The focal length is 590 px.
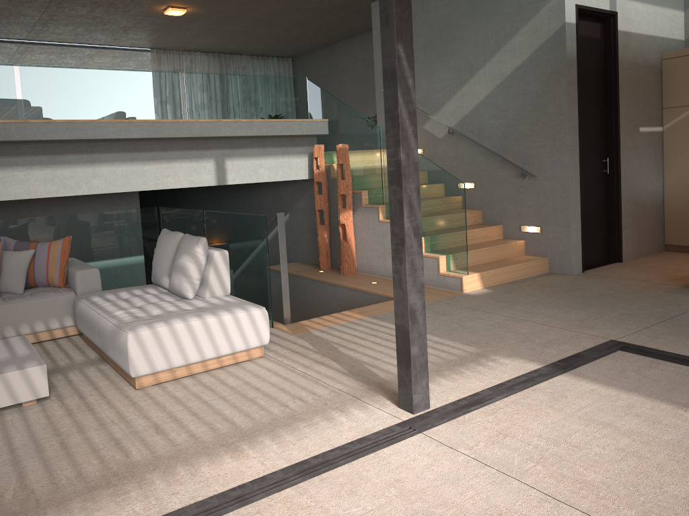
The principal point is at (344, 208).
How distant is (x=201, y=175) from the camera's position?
7069mm

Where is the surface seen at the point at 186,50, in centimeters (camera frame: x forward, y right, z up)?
(1430, -381, 379)

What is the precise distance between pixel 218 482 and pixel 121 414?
3.58 feet

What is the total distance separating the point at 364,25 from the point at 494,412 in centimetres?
1071

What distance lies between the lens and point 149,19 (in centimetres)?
1126

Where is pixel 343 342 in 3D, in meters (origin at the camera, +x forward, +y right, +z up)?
(4.61, -0.01, -1.04)

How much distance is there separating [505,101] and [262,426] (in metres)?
5.23

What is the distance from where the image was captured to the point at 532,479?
2.56 meters

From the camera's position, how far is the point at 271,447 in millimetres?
2937

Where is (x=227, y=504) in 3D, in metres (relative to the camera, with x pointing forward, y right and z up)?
(2.46, -0.49, -1.23)

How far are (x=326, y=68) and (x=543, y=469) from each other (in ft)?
42.8

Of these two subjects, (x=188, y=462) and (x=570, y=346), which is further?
(x=570, y=346)

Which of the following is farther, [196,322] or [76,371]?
[76,371]

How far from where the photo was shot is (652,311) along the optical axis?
4.99m

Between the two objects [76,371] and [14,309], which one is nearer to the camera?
[76,371]

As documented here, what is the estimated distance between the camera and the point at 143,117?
6.57m

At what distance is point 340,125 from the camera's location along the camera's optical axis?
767cm

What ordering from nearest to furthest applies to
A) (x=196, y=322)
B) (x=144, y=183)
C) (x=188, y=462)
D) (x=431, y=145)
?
(x=188, y=462)
(x=196, y=322)
(x=144, y=183)
(x=431, y=145)

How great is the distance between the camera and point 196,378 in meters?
3.98

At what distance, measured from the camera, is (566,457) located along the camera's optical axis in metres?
2.72

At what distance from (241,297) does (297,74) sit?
11.2m

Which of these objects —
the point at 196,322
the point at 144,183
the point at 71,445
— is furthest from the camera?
the point at 144,183

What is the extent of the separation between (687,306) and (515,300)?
56.1 inches
